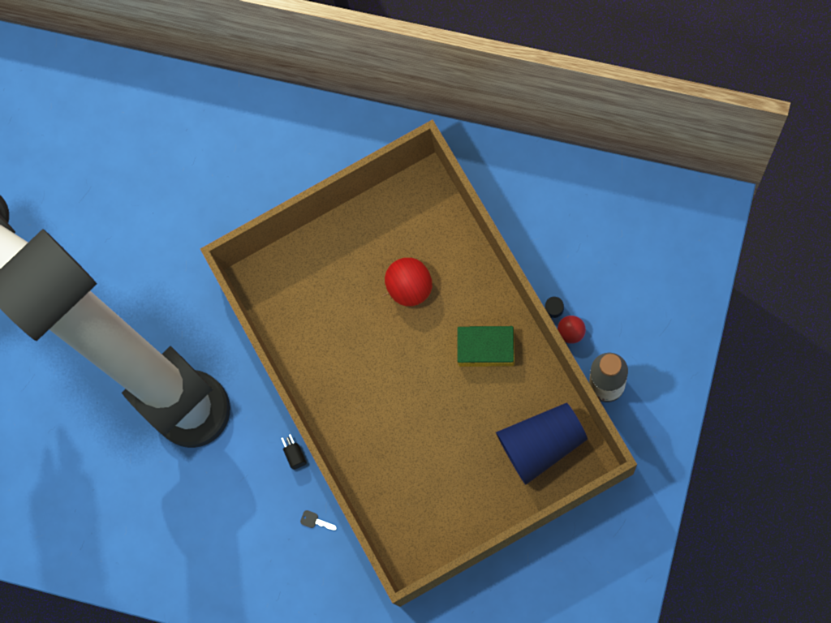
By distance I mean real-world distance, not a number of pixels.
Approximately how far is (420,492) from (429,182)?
48.7 centimetres

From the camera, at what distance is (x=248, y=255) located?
2.624 m

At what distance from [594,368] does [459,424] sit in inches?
9.65

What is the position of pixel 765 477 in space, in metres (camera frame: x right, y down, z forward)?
(0.687, 0.325, 3.296)

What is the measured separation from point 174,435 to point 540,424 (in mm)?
555

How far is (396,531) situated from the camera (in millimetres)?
2518

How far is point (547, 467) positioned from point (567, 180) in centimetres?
46.1

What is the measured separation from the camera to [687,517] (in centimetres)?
329.1

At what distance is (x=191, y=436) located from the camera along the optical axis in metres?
2.541

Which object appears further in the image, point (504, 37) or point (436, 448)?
point (504, 37)

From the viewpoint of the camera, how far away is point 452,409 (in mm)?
2551

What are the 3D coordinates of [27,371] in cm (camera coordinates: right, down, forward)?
(-60.5, 9.4, 262.0)

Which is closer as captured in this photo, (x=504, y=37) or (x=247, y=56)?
(x=247, y=56)

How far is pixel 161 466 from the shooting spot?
101.21 inches

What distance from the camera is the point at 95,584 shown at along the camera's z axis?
2.540 metres

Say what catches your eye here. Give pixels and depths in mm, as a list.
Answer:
- cup (541, 440): 2446 mm
- sponge (485, 345): 2529 mm

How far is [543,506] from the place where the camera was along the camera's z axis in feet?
8.229
